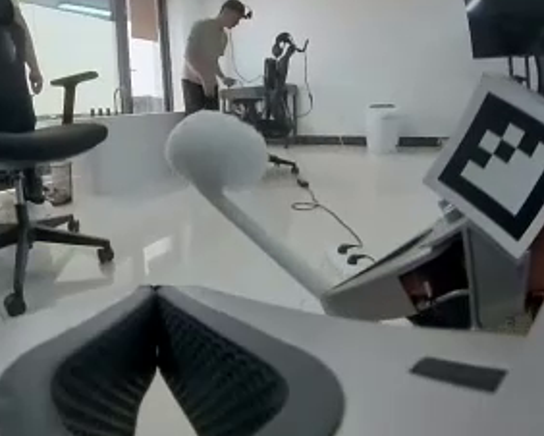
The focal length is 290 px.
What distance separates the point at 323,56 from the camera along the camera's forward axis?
12.200 feet

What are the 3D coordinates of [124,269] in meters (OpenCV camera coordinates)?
(-0.524, 0.215, 1.017)

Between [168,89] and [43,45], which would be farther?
[168,89]

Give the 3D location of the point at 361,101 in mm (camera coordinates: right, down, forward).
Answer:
(1227, -1422, 3795)

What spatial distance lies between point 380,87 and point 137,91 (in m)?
3.163

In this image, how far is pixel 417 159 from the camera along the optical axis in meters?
3.076

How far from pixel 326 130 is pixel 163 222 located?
3138mm

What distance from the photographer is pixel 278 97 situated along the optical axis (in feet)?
7.537

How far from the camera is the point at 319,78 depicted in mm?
3837

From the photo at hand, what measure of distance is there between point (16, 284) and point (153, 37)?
3.909 metres

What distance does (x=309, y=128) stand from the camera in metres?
4.112

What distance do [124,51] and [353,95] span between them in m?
3.041

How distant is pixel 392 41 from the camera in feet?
11.279

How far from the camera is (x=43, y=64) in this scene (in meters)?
1.974

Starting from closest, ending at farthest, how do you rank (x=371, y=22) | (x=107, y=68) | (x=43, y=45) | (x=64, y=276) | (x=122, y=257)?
(x=64, y=276) → (x=122, y=257) → (x=43, y=45) → (x=107, y=68) → (x=371, y=22)

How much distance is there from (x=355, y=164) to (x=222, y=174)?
2.751 metres

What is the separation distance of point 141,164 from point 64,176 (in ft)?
2.158

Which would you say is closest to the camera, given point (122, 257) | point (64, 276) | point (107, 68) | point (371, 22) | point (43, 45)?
point (64, 276)

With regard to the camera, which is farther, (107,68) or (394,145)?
(394,145)

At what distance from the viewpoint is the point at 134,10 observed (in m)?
2.876

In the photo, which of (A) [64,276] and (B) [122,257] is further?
(B) [122,257]

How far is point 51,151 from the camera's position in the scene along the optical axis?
657mm

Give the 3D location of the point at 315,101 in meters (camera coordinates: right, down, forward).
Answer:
(0.656, -1.531, 3.962)
